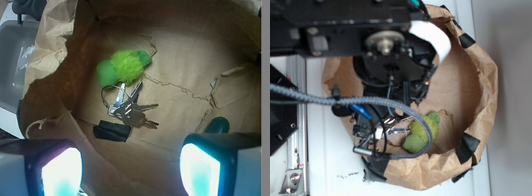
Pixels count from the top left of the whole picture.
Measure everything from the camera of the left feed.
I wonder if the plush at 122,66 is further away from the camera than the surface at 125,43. no
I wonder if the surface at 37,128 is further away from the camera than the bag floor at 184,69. no
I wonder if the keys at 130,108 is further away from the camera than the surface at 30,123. yes
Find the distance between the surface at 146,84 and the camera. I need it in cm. 19.9 cm
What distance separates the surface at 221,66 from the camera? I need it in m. 0.181 m
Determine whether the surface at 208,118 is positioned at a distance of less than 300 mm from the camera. yes
